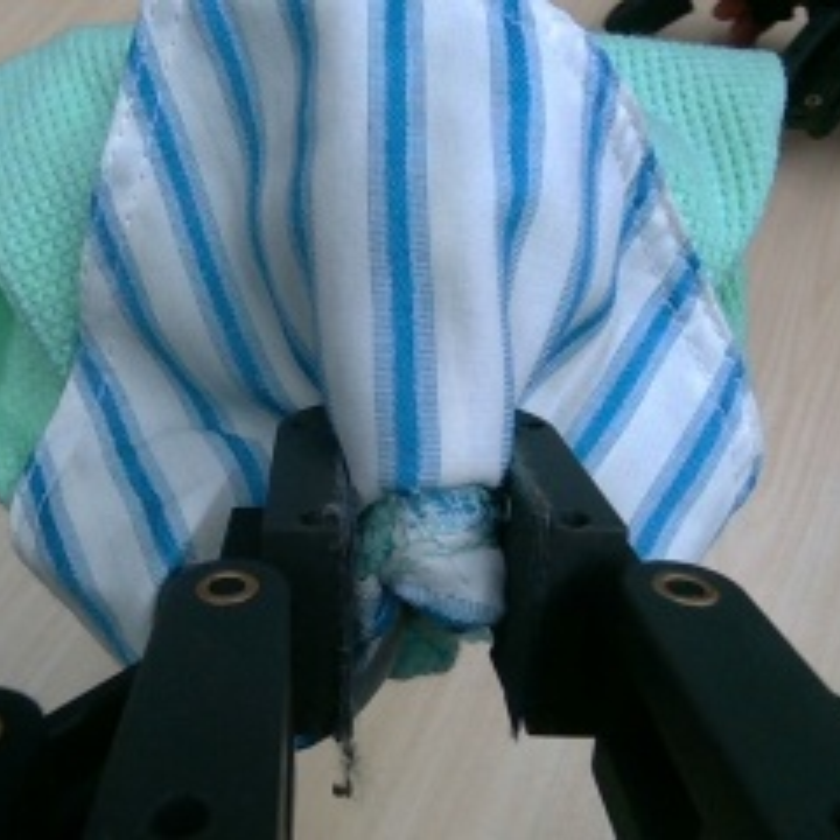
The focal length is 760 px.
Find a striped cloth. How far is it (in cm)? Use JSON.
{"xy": [386, 246], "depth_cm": 8.6}
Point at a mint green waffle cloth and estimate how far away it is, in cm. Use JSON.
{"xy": [5, 131], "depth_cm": 12.1}
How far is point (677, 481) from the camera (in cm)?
10.2
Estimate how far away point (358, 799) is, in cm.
23.7
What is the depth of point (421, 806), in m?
0.237
